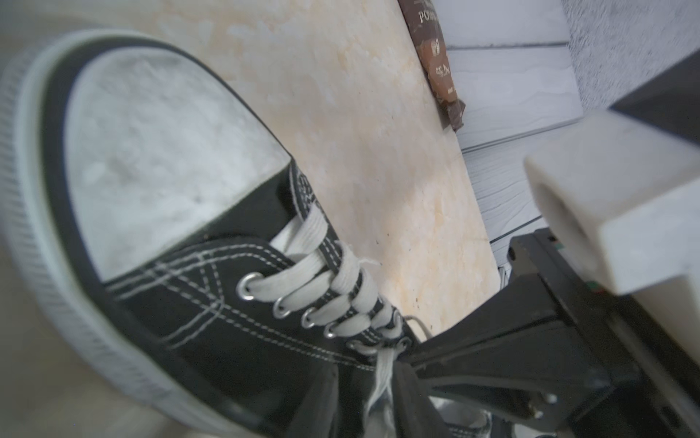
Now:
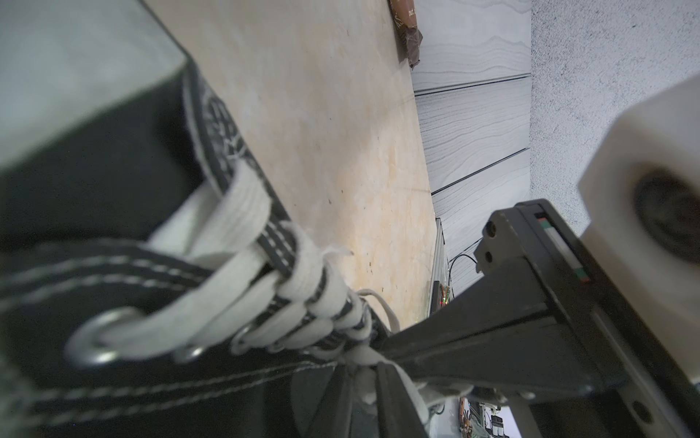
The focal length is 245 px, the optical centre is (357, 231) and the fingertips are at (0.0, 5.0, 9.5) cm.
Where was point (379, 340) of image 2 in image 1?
[412, 346]
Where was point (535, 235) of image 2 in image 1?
[547, 254]
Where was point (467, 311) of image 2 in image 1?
[485, 319]
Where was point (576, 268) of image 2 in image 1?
[588, 281]
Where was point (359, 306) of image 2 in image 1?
[388, 306]
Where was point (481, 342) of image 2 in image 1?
[497, 344]
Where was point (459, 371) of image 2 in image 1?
[478, 369]
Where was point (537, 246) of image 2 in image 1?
[549, 263]
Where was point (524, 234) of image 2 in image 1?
[537, 254]
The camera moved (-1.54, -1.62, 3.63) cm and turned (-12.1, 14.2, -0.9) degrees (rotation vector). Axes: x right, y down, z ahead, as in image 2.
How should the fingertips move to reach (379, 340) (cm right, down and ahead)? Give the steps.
Match in image 1: (412, 346)
Lens distortion: small
Without the rotation = (412, 346) rotated by (12.1, -14.2, 0.9) degrees = (347, 286)
Disparity in y = 286 − 340 = -54 px
Pixels from centre = 286 − 231 = 55 px
Depth = (focal length × move down − pixels from centre × move ahead) / disparity = (245 × (-1.62) − 55 × 3.63) / (-54) = (-396.9 − 199.65) / (-54) = -596.55 / (-54) = 11.0 cm
Right of the camera ≈ 1.0 cm
Down from the camera ≈ 4.6 cm
From the fingertips = (right, down, depth) − fingertips = (1.0, 4.6, 11.0) − (0.0, 5.0, 9.5) = (1.0, -0.4, 1.5) cm
Would closing now pinch that exact spot? no
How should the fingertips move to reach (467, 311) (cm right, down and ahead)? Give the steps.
Match in image 1: (485, 319)
Lens distortion: small
Without the rotation = (485, 319) rotated by (12.1, -14.2, 0.9) degrees = (410, 260)
Disparity in x = 410 − 467 = -57 px
Pixels from centre = 410 − 357 = 53 px
Depth = (focal length × move right − pixels from centre × move ahead) / disparity = (245 × (-1.54) − 53 × 3.63) / (-57) = (-377.3 − 192.39) / (-57) = -569.69 / (-57) = 10.0 cm
Right of the camera ≈ 4.5 cm
Down from the camera ≈ 3.0 cm
From the fingertips = (right, down, depth) − fingertips = (4.5, 3.0, 10.0) − (0.0, 5.0, 9.5) = (4.5, -2.0, 0.5) cm
Would closing now pinch that exact spot? maybe
